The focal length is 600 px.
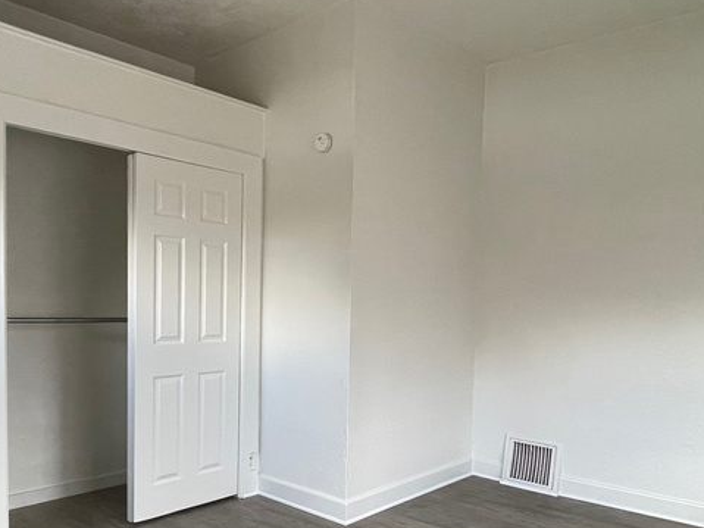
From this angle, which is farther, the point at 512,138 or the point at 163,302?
the point at 512,138

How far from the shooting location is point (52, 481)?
366cm

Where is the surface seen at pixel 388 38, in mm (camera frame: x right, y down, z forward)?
(211, -1315, 3796)

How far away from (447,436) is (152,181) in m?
2.58

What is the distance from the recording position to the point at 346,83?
11.8 feet

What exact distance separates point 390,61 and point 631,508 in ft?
10.3

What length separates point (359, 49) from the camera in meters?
3.60

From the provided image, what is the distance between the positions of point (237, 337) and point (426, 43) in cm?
225

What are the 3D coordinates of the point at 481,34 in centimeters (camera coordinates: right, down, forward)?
(82, -144, 410)

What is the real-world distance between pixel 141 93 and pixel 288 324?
1.55 metres

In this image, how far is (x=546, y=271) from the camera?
164 inches

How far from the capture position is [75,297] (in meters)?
3.90

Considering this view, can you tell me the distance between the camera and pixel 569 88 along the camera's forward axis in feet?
13.7

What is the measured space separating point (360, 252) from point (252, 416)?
1309mm

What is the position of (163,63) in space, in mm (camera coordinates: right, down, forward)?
(-1363, -1402, 4482)

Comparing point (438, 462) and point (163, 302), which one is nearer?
point (163, 302)

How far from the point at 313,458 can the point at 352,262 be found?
1.21 metres

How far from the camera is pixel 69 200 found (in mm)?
3903

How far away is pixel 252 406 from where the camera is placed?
12.6 feet

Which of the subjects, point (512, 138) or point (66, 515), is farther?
point (512, 138)

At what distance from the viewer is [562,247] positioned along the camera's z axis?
4.11 metres
